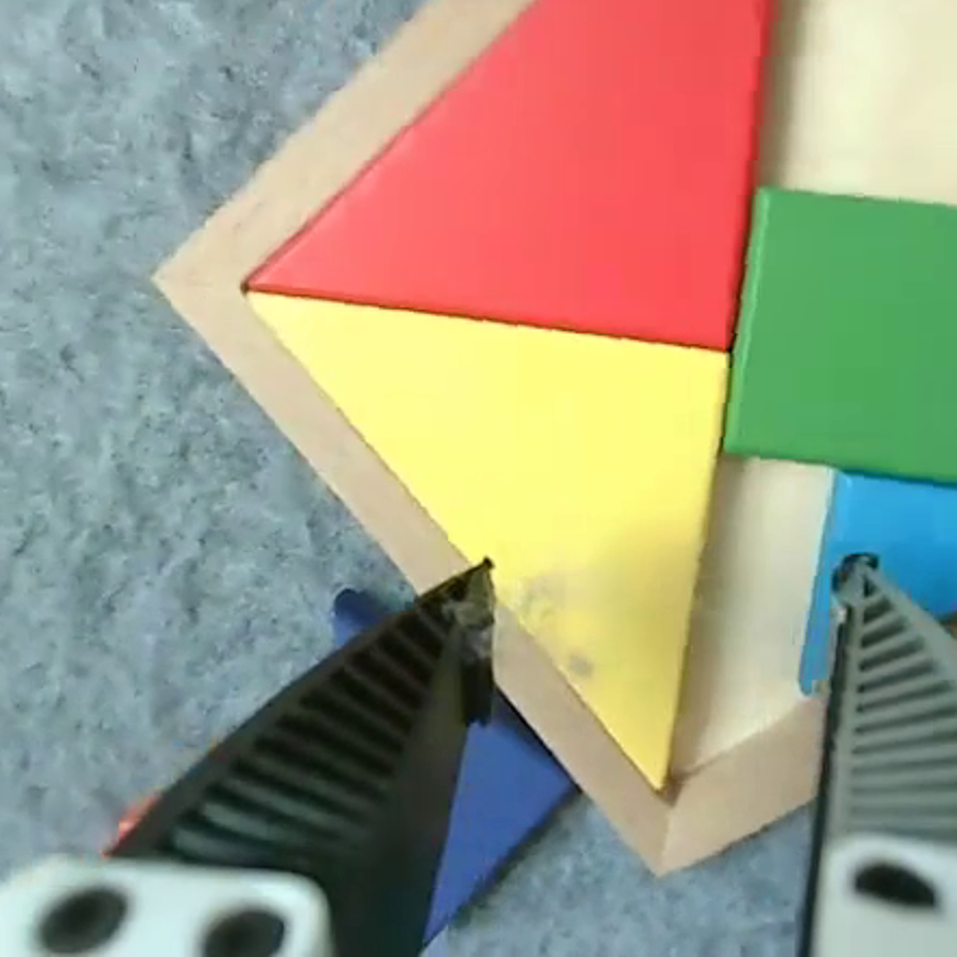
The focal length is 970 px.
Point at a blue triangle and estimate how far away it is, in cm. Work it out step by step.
Location: (942, 535)
Endpoints: (885, 479), (956, 611)
Size in pixels = sqrt((956 - 885)**2 + (611 - 479)**2) = 150 px
Actual size ~ 2.2 cm
Distance from the camera = focal length * actual size / size in pixels = 970 * 2.2 / 150 = 14.2 cm
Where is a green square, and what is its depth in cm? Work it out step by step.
Location: (877, 330)
Endpoints: (859, 473), (900, 199)
Size in pixels = sqrt((900 - 859)**2 + (473 - 199)**2) = 277 px
Actual size ~ 3.7 cm
Distance from the camera = focal length * actual size / size in pixels = 970 * 3.7 / 277 = 13.0 cm
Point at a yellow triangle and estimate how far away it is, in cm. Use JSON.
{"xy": [531, 460], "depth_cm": 14.1}
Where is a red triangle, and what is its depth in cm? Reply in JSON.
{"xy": [583, 137], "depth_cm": 12.9}
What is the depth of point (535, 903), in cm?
17.1
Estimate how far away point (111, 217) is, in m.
0.151
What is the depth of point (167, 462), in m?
0.160
